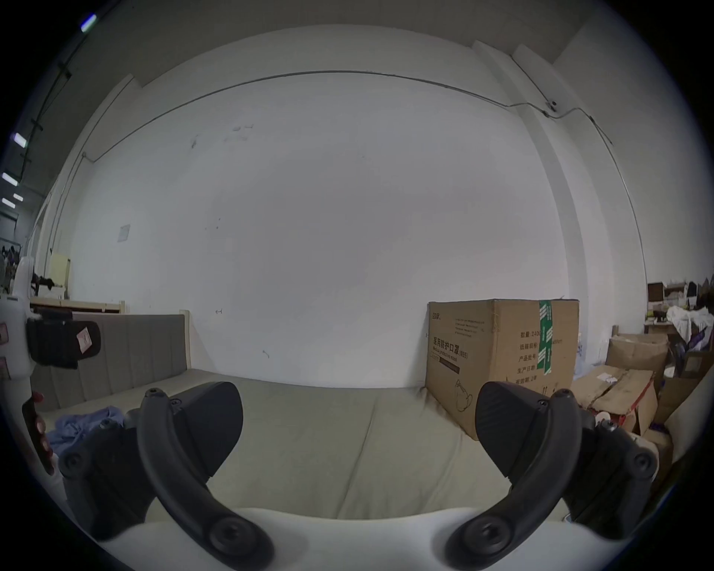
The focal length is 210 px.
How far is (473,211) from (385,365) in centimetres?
114.3

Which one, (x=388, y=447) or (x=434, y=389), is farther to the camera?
(x=434, y=389)

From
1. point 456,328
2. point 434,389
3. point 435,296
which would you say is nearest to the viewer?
point 456,328

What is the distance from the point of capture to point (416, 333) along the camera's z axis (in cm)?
115.0

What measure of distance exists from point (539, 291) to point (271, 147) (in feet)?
7.266

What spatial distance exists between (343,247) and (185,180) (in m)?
1.455

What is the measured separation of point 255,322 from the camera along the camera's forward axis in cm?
112.3

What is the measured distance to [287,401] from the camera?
847mm

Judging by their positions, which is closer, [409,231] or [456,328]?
[456,328]

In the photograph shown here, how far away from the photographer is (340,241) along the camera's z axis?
3.886 ft

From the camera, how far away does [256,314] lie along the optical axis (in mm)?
1128

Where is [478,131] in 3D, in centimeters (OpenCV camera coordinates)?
(103.4, -132.0, 128.8)

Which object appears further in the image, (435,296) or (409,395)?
(435,296)

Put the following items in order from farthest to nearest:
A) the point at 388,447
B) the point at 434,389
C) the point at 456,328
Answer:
the point at 434,389 → the point at 456,328 → the point at 388,447

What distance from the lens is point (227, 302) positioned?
44.37 inches

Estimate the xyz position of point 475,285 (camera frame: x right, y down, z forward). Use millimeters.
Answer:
(737, -3, 1177)

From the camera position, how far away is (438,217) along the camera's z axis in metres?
1.213

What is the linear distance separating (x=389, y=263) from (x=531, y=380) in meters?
0.909

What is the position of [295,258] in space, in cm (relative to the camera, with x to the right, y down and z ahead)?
(-35.4, -15.4, 116.6)

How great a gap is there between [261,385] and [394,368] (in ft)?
2.463

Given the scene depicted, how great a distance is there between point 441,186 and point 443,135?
0.517 meters

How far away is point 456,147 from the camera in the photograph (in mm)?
1266

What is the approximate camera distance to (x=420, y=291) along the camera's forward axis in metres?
1.173
